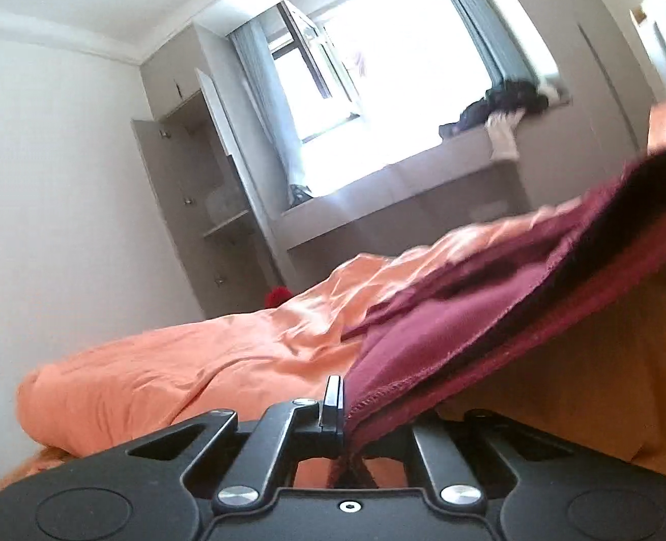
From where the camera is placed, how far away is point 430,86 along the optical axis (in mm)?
2513

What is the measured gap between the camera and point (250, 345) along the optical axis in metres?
0.61

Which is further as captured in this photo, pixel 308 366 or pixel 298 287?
pixel 298 287

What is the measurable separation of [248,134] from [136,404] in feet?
7.29

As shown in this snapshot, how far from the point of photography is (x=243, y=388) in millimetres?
333

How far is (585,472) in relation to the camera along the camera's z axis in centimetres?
5.6

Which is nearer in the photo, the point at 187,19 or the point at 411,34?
the point at 187,19

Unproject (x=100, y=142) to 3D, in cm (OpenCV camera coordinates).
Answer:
(-137.8, -77.8, 186.0)

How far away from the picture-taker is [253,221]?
2008mm

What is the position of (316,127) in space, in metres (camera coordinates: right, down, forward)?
(-0.131, -1.082, 2.744)

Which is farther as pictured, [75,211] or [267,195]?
[267,195]

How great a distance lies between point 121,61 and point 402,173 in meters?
2.19

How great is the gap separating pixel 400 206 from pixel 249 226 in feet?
3.37

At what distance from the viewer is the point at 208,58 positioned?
2.17m

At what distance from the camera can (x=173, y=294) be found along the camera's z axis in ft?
6.72

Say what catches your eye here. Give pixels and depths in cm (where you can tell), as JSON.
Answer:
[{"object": "bed", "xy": [153, 376], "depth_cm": 47.5}, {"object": "maroon garment", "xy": [523, 295]}]

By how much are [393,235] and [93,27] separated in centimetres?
263.1

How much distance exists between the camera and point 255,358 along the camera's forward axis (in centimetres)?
40.6
